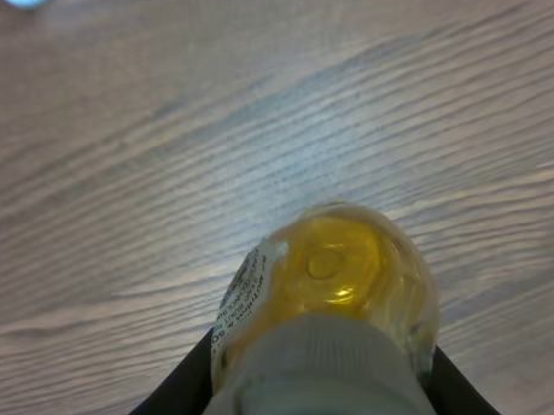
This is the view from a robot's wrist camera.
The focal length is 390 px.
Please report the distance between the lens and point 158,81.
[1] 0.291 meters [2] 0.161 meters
1
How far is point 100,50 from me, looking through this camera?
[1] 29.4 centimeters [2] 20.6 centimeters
1
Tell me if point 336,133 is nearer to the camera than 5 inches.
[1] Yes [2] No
2
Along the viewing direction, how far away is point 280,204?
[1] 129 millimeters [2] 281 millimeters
2
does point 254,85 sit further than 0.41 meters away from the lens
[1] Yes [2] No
2
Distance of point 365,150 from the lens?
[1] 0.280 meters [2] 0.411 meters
1
